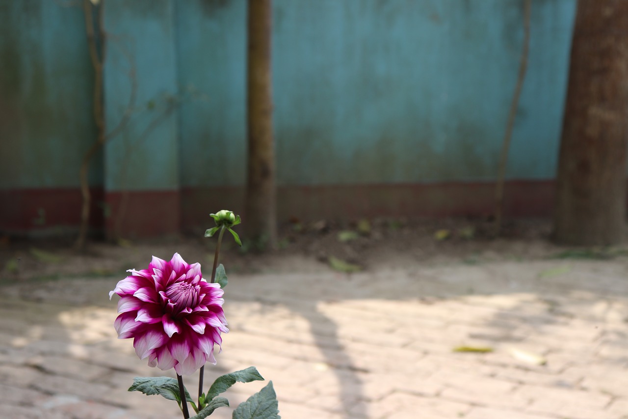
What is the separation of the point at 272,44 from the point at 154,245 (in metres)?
2.21

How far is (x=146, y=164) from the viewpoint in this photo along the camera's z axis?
18.6 ft

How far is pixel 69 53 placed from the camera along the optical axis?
18.4 feet

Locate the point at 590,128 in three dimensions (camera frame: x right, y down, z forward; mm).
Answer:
(2343, -685, 5125)

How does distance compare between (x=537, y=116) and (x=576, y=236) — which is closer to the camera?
(x=576, y=236)

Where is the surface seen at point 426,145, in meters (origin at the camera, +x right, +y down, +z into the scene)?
(1.18, -0.67, 6.35)

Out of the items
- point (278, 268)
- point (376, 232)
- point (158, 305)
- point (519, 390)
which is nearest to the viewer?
point (158, 305)

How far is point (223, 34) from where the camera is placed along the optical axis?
595 centimetres

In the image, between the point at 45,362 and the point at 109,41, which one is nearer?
the point at 45,362

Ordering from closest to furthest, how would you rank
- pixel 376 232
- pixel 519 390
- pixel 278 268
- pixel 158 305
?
1. pixel 158 305
2. pixel 519 390
3. pixel 278 268
4. pixel 376 232

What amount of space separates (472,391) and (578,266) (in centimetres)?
250

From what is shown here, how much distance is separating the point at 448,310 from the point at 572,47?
2.85 m

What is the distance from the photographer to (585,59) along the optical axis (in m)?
5.15

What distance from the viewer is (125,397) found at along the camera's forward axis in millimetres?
2600

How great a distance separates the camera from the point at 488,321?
143 inches

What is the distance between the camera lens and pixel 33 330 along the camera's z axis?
3463 mm

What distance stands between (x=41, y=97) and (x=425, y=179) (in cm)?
385

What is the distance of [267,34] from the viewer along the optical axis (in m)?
5.07

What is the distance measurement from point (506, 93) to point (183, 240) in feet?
12.0

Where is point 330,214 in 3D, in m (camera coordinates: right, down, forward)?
(0.18, 0.05, 6.28)

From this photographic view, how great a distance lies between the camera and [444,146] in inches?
251

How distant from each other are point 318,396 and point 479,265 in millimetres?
2704

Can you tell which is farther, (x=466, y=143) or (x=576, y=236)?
(x=466, y=143)
